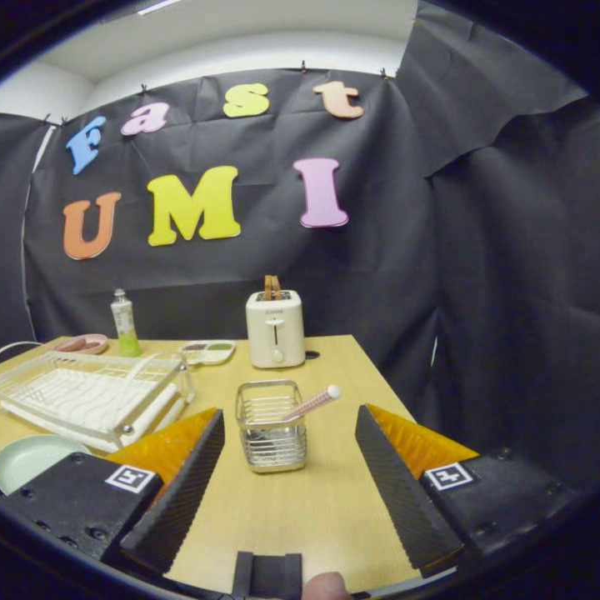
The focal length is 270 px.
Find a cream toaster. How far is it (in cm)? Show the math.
Position in the image: (275, 315)
Opposite edges: (247, 331), (303, 326)
Span in pixels = √((303 - 247)² + (331 - 326)²) = 56 px
Actual span ≈ 11.6 cm
Distance from the camera = focal length × actual span / span in pixels = 270 × 11.6 / 56 = 55.9 cm
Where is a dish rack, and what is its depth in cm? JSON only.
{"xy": [102, 401], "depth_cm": 35.1}
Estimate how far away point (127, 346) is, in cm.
62.9
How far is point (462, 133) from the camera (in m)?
0.477
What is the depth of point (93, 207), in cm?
73.2
